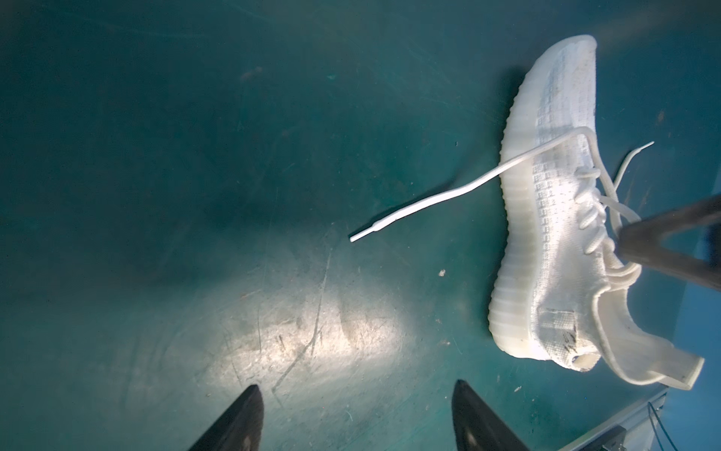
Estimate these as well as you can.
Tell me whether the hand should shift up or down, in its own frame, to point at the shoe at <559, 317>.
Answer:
Down.
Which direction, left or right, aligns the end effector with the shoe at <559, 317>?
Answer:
Right.
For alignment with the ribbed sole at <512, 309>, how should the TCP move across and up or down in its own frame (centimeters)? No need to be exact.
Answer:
Right 13 centimeters; down 5 centimeters.
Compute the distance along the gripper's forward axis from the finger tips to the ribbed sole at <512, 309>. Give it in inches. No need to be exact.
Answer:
4 inches.
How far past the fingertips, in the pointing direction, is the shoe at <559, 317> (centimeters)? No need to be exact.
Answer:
8 centimeters.
